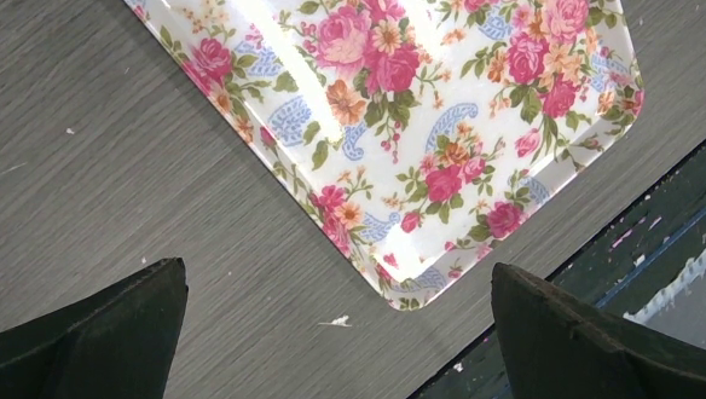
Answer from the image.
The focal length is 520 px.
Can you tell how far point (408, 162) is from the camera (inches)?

11.8 in

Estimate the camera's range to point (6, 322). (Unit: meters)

0.247 m

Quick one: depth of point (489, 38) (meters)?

0.288 m

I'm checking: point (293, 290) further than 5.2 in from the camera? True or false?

True

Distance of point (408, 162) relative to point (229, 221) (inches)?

4.1 in

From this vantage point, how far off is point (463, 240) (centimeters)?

34.0 cm

